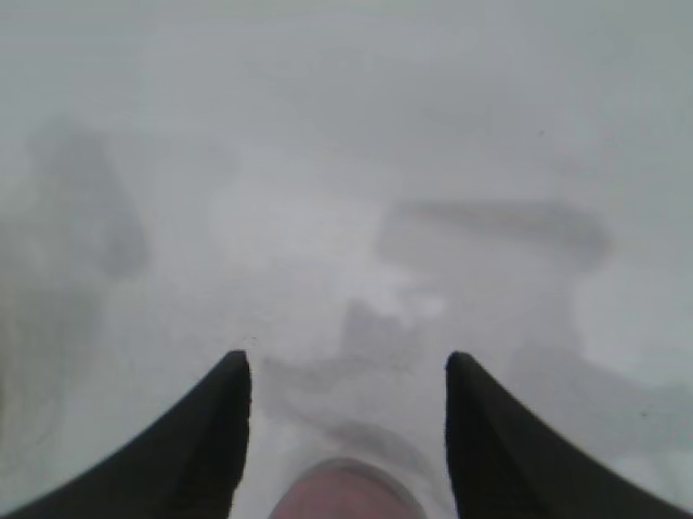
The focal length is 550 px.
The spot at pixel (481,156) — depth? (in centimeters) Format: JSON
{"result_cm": 21.8}
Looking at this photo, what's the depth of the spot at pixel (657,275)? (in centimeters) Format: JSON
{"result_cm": 20.0}
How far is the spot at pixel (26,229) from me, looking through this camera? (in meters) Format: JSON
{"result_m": 0.263}
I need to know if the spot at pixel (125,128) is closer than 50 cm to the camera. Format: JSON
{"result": true}
